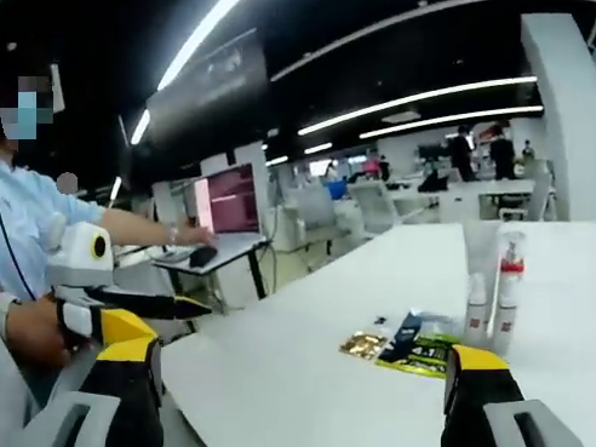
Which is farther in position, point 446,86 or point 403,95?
point 403,95

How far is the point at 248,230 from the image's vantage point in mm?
793

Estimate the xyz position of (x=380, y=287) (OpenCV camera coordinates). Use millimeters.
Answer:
(201, 155, 585)

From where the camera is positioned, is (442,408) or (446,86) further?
(446,86)

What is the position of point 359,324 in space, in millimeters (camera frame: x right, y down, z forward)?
(116, 189, 447)

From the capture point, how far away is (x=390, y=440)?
0.608ft

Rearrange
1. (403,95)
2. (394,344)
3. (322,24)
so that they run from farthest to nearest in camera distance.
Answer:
(403,95) → (322,24) → (394,344)

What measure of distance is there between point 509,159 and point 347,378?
4493 mm

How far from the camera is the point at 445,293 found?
47.1cm

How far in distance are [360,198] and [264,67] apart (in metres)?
1.70

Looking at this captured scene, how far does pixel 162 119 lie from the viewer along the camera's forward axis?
0.83 meters

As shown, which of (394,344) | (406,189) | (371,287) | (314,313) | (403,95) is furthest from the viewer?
(403,95)

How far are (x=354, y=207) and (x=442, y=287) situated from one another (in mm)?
2231

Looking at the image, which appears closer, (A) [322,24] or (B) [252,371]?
(B) [252,371]

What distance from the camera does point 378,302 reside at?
0.52 metres

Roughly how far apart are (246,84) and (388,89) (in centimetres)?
430.6

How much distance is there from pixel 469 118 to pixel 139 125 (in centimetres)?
600.8

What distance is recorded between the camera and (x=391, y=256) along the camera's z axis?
2.591ft

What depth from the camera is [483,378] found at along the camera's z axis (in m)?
0.06

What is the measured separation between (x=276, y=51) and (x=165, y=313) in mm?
3241

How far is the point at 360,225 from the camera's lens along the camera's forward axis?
8.418 ft

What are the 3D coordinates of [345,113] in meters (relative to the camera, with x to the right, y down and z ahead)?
(0.980, -2.263, 4.857)

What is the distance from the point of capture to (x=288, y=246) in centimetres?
370.4
